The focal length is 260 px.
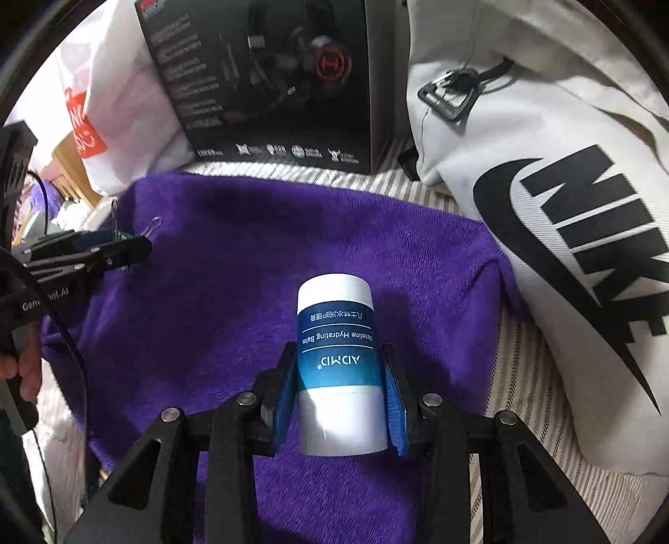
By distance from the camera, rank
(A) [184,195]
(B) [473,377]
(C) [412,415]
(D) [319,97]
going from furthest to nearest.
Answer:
1. (A) [184,195]
2. (D) [319,97]
3. (B) [473,377]
4. (C) [412,415]

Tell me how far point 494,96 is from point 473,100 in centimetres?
1.3

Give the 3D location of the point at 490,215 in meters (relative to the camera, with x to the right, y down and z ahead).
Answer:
(0.076, -0.035, 0.110)

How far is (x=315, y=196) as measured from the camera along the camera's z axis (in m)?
0.147

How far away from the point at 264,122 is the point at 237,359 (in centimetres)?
18.7

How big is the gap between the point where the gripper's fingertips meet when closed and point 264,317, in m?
0.050

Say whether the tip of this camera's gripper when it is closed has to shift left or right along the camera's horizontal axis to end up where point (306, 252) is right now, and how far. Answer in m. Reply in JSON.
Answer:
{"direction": "left", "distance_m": 0.022}

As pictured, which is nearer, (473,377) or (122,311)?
(473,377)

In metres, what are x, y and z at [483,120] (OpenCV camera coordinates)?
(0.072, -0.083, 0.095)

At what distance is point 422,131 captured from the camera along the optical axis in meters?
0.140

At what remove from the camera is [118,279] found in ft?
0.564

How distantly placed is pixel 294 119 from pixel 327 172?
0.056 metres

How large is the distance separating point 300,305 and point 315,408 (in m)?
0.045

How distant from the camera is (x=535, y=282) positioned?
0.096 m

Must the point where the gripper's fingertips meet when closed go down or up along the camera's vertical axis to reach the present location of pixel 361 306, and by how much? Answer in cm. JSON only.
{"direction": "up", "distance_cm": 2.8}

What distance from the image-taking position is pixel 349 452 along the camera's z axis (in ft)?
0.245

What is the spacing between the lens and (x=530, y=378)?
11.5 cm

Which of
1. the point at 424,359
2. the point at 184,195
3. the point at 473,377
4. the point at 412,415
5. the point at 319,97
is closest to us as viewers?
the point at 412,415

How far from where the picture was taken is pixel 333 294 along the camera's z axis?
0.341ft

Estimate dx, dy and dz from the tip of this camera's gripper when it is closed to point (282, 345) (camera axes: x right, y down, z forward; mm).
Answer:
(-32, -3, 6)

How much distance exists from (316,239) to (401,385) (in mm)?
107

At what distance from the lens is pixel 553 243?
79 mm

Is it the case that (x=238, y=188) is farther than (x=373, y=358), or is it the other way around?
(x=238, y=188)

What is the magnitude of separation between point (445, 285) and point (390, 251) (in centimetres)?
3.7

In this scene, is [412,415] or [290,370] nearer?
[412,415]

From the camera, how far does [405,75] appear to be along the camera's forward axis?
14.1 cm

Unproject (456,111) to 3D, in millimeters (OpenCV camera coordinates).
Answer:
(62, -93, 104)
